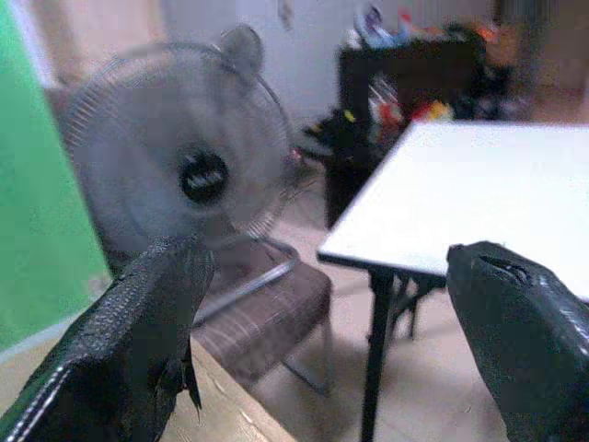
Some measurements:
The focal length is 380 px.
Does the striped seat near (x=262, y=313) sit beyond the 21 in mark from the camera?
yep
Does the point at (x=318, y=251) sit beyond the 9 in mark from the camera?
yep
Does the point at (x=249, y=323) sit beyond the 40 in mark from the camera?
nope
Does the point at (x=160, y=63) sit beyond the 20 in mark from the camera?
yep
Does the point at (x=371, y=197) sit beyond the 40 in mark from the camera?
nope
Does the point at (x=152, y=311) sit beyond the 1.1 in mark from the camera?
yep
